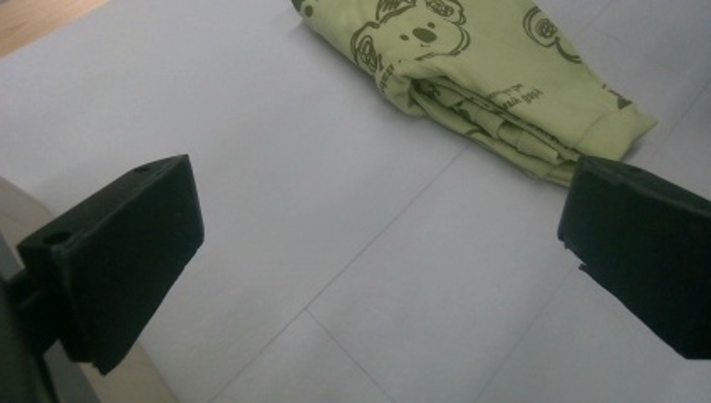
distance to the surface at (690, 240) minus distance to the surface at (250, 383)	-11.7 centimetres.
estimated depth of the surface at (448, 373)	18.1 centimetres.
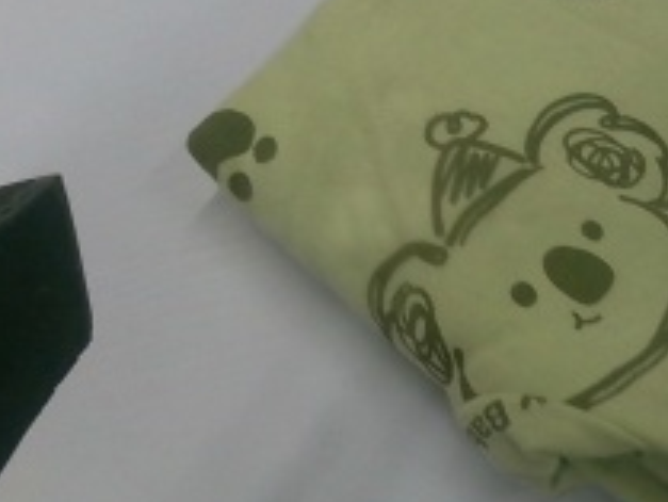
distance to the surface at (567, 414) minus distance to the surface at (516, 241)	-2.3 centimetres.
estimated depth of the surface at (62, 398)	19.1 centimetres.
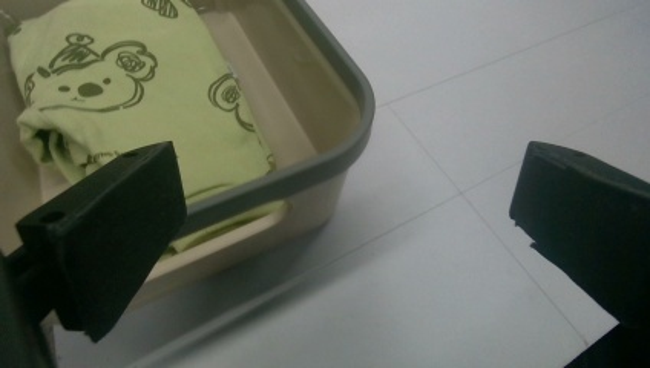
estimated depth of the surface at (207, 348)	17.1 centimetres.
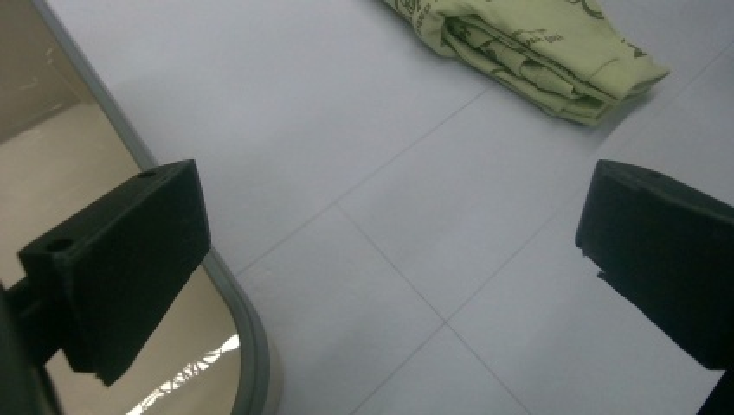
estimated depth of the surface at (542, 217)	22.3 centimetres.
